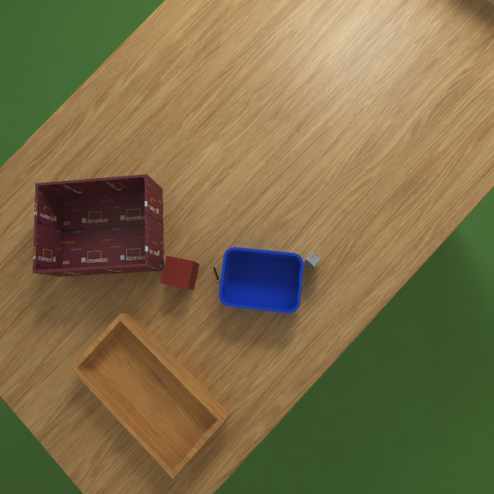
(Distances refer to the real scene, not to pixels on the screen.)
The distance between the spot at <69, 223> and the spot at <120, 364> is 28.3 cm.
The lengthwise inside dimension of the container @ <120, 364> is 23.1 cm.
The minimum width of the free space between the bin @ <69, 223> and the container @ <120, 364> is 7.3 cm.
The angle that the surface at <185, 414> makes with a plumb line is 90°.
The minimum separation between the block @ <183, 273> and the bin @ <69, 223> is 1.4 cm.
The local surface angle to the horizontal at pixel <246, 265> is 0°.
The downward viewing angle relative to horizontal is 80°.
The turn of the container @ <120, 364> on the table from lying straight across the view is 43°.
